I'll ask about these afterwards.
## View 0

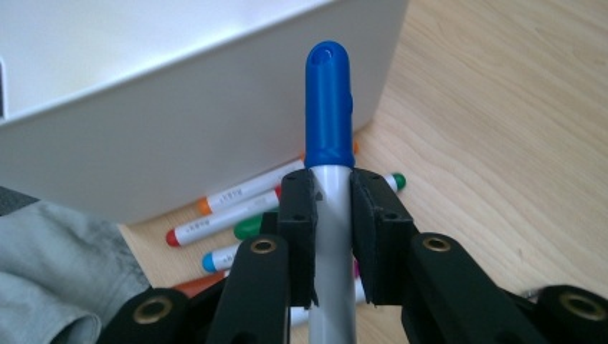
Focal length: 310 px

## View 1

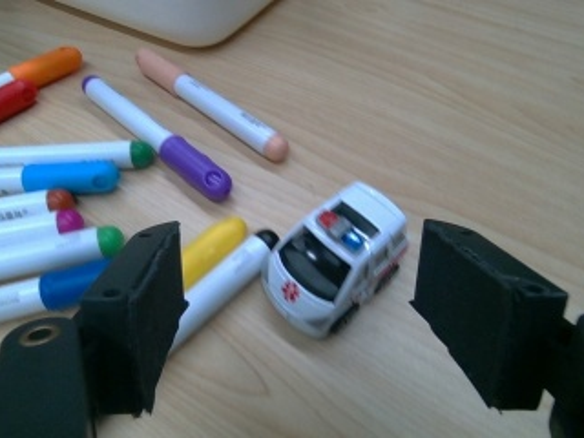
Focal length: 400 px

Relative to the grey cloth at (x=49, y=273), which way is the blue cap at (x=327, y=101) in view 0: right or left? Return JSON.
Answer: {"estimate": "right"}
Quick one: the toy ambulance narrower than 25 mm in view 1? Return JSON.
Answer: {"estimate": false}
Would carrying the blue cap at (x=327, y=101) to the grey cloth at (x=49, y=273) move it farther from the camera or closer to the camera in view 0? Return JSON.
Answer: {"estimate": "farther"}
